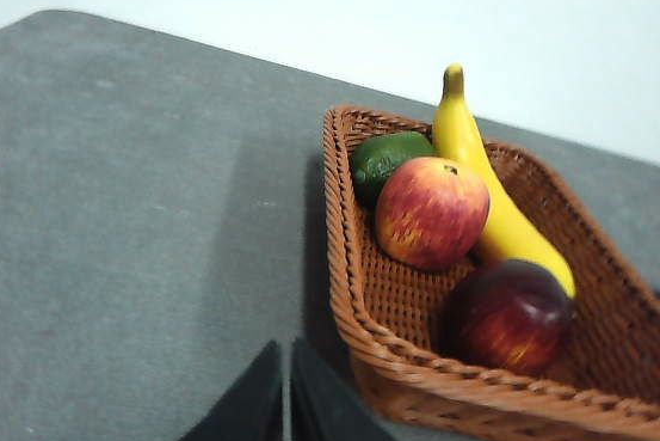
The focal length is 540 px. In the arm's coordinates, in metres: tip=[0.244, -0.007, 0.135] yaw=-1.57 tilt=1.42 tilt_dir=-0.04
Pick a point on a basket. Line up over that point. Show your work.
Basket: at (592, 409)
Where the gripper would land: below the picture
Offset right in the picture: about 0.140 m
Offset up in the picture: about 0.062 m
Picture right, in the arm's axes = (cos(yaw), sin(yaw)) = (cos(-1.57), sin(-1.57)) = (0.001, -1.000)
Picture up, in the arm's axes = (-sin(yaw), cos(yaw)) = (1.000, 0.001)
Move = offset right * picture right + offset up * picture up = 0.140 * (0.001, -1.000) + 0.062 * (1.000, 0.001) = (0.062, -0.140) m
Target = tip + move = (0.244, -0.007) + (0.062, -0.140) = (0.306, -0.147) m
Distance to move = sqrt(0.062^2 + (-0.140)^2) = 0.153 m
Already lined up (within 0.02 m)? 0.153 >= 0.02, so no
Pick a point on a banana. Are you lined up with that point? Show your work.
Banana: at (510, 236)
Where the gripper would land: below the picture
Offset right in the picture: about 0.167 m
Offset up in the picture: about 0.218 m
Picture right, in the arm's axes = (cos(yaw), sin(yaw)) = (cos(-1.57), sin(-1.57)) = (0.001, -1.000)
Picture up, in the arm's axes = (-sin(yaw), cos(yaw)) = (1.000, 0.001)
Move = offset right * picture right + offset up * picture up = 0.167 * (0.001, -1.000) + 0.218 * (1.000, 0.001) = (0.218, -0.167) m
Target = tip + move = (0.244, -0.007) + (0.218, -0.167) = (0.462, -0.174) m
Distance to move = sqrt(0.218^2 + (-0.167)^2) = 0.275 m
Lined up (within 0.02 m)? 0.275 >= 0.02, so no
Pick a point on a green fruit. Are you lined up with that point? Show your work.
Green fruit: at (380, 153)
Where the gripper would land: below the picture
Offset right in the picture: about 0.080 m
Offset up in the picture: about 0.276 m
Picture right, in the arm's axes = (cos(yaw), sin(yaw)) = (cos(-1.57), sin(-1.57)) = (0.001, -1.000)
Picture up, in the arm's axes = (-sin(yaw), cos(yaw)) = (1.000, 0.001)
Move = offset right * picture right + offset up * picture up = 0.080 * (0.001, -1.000) + 0.276 * (1.000, 0.001) = (0.276, -0.080) m
Target = tip + move = (0.244, -0.007) + (0.276, -0.080) = (0.520, -0.087) m
Distance to move = sqrt(0.276^2 + (-0.080)^2) = 0.287 m
Lined up (within 0.02 m)? 0.287 >= 0.02, so no
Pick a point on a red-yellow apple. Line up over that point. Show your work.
Red-yellow apple: at (433, 206)
Where the gripper would land: below the picture
Offset right in the picture: about 0.101 m
Offset up in the picture: about 0.198 m
Picture right, in the arm's axes = (cos(yaw), sin(yaw)) = (cos(-1.57), sin(-1.57)) = (0.001, -1.000)
Picture up, in the arm's axes = (-sin(yaw), cos(yaw)) = (1.000, 0.001)
Move = offset right * picture right + offset up * picture up = 0.101 * (0.001, -1.000) + 0.198 * (1.000, 0.001) = (0.198, -0.101) m
Target = tip + move = (0.244, -0.007) + (0.198, -0.101) = (0.442, -0.108) m
Distance to move = sqrt(0.198^2 + (-0.101)^2) = 0.222 m
Already lined up (within 0.02 m)? 0.222 >= 0.02, so no
